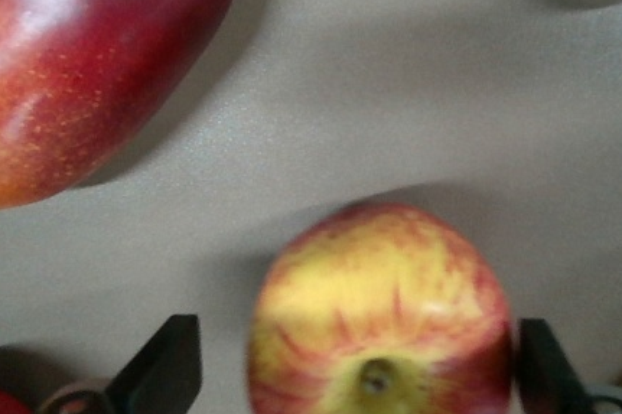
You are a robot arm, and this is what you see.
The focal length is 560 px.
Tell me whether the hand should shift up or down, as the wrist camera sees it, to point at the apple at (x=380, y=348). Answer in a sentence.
To be aimed dead at the apple at (x=380, y=348), I should move in my camera view up.
